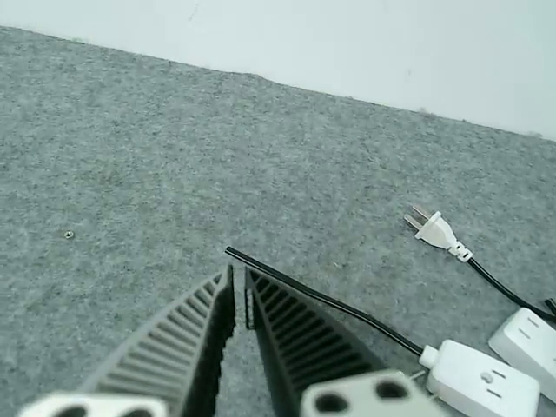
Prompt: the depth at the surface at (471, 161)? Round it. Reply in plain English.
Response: Its depth is about 15 inches.

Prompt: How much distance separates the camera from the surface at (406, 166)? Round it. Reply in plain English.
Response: I'd estimate 14 inches.

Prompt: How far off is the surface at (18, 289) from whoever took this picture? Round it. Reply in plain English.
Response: The depth is 9 inches.

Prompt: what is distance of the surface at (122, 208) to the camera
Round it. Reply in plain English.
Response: Roughly 11 inches from the viewpoint.

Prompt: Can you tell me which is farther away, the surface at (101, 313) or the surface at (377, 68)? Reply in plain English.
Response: The surface at (377, 68) is the more distant one.

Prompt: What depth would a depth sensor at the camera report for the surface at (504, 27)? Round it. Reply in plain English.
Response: About 15 inches from the camera.

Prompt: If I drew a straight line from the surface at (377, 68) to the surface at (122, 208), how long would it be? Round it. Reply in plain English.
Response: Roughly 11 inches in a straight line.

